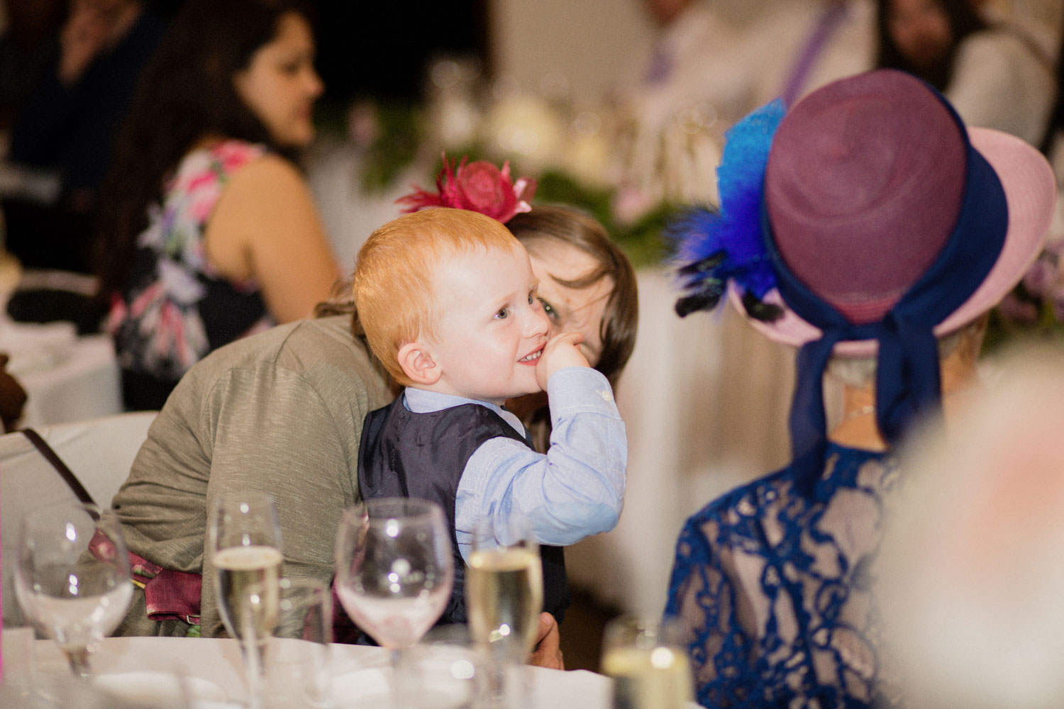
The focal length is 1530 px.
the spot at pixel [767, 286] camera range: 143.3 centimetres
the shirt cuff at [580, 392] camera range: 124.4 centimetres
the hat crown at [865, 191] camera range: 131.1 centimetres
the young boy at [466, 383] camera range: 130.0 centimetres
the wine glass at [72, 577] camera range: 107.3 centimetres
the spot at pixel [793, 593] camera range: 136.7 centimetres
